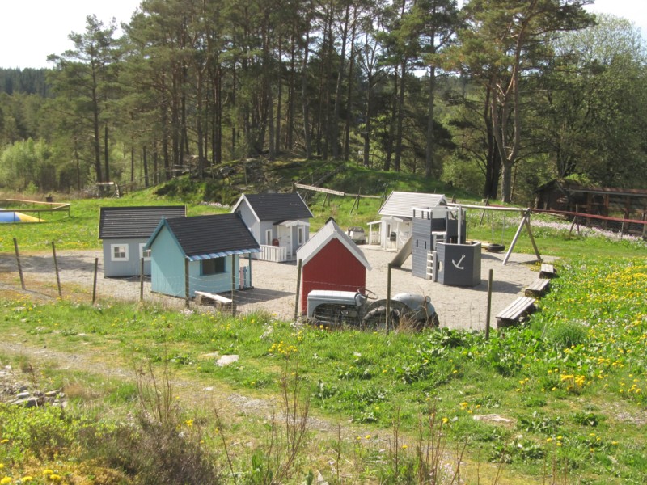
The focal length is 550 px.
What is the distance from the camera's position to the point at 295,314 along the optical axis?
43.0ft

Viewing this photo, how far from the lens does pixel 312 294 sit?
1359 centimetres

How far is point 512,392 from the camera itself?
8.34m

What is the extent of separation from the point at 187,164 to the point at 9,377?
49.0 meters

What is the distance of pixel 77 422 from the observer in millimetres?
5762

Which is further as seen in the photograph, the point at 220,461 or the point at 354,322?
the point at 354,322

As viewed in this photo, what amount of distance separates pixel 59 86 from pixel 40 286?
41900 mm

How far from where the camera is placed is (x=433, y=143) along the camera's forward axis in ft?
163

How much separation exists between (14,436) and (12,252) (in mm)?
26924

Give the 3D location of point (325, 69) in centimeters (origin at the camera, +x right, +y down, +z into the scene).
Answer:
(19, -1636, 5231)

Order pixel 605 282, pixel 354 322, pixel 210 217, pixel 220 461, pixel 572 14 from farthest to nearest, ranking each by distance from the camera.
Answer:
pixel 572 14 > pixel 210 217 > pixel 605 282 > pixel 354 322 > pixel 220 461

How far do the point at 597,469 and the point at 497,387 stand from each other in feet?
8.32

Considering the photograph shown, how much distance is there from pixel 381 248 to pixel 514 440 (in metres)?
24.5

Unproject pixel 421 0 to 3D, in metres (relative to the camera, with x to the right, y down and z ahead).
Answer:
(7.53, -18.55, 42.28)

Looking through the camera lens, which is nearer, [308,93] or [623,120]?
[623,120]

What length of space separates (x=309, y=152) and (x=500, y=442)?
44175 millimetres

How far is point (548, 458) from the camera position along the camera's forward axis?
628cm

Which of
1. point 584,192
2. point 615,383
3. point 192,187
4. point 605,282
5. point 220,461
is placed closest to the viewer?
point 220,461

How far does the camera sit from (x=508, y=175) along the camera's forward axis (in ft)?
137

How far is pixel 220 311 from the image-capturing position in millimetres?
15188

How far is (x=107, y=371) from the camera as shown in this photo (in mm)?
9672

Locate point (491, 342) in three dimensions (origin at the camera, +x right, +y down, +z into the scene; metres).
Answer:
(3.12, 1.86, 10.26)

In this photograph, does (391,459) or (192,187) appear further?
(192,187)
